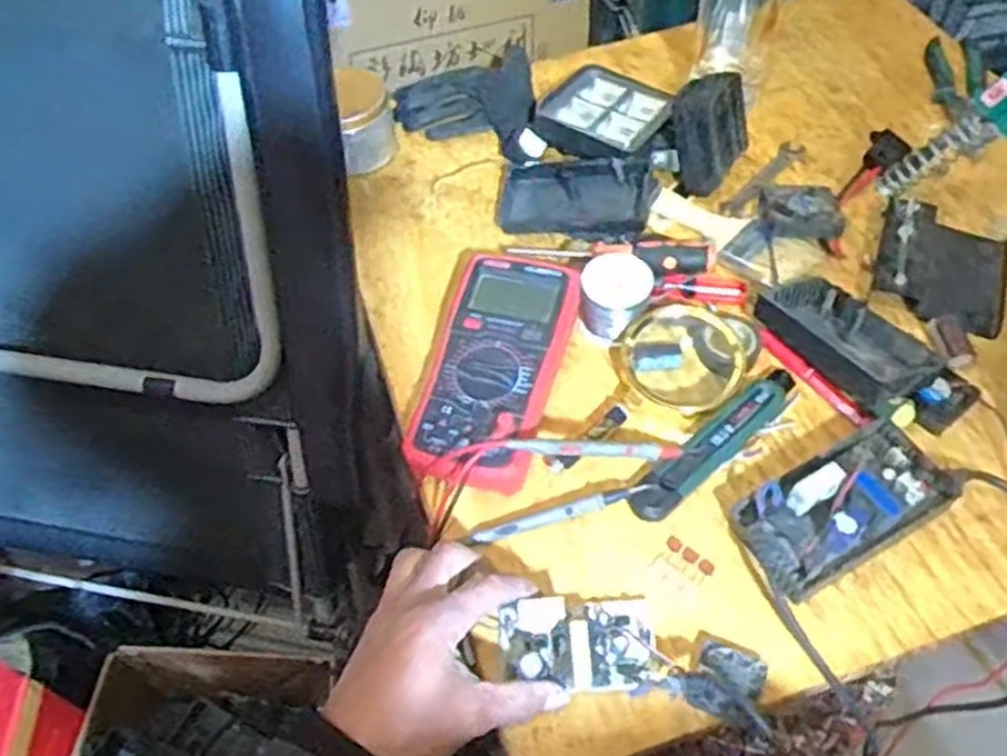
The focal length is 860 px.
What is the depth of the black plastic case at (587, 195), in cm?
75.7
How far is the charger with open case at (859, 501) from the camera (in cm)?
56.1
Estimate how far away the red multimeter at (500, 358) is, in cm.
63.4
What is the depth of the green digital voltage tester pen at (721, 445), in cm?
61.4
